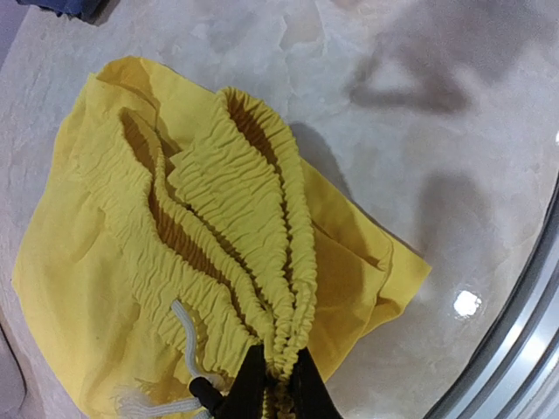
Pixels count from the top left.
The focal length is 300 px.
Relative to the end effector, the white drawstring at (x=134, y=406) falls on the left.
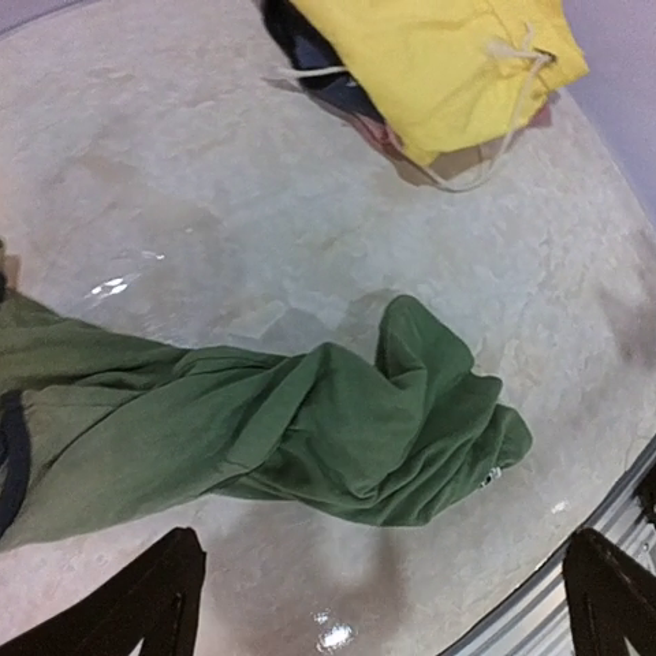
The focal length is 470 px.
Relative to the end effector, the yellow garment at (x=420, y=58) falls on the right.
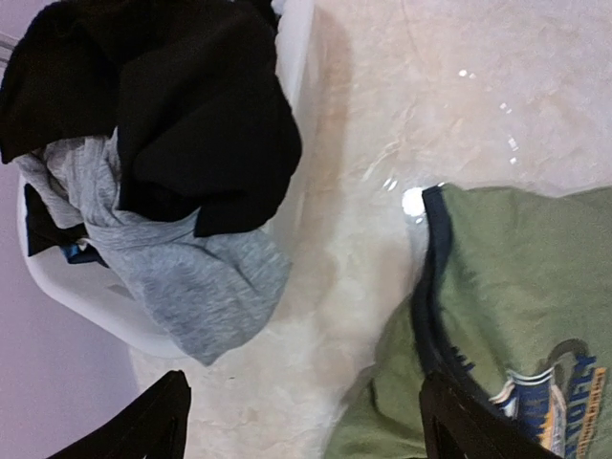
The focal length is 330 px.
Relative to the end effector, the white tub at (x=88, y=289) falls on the left.
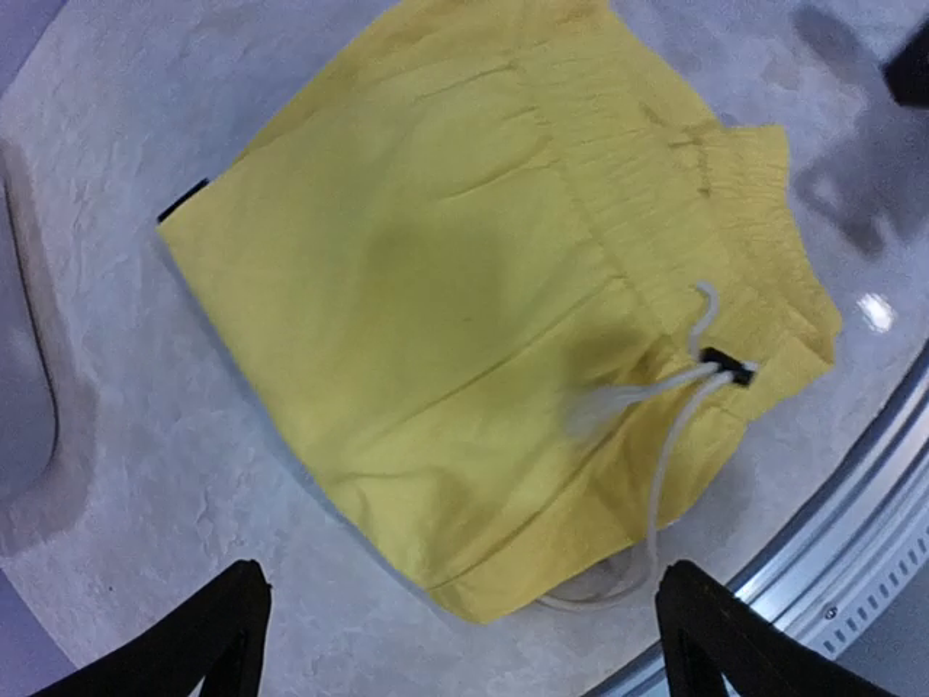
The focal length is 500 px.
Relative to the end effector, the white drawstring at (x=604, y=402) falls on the right.
